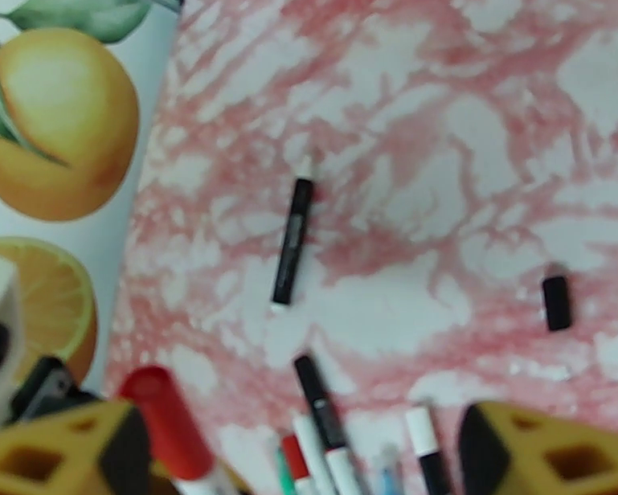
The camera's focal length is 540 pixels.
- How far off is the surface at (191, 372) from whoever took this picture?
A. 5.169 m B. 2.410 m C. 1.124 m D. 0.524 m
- D. 0.524 m
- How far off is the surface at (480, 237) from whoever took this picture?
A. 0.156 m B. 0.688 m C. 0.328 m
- C. 0.328 m
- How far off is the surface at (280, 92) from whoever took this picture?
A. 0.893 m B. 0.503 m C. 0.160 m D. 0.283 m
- B. 0.503 m
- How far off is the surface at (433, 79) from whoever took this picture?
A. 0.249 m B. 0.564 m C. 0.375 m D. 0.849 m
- C. 0.375 m
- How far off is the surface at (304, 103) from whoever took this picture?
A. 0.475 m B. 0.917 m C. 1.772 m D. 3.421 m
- A. 0.475 m
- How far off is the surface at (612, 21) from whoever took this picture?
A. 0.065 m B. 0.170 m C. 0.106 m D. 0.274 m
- D. 0.274 m
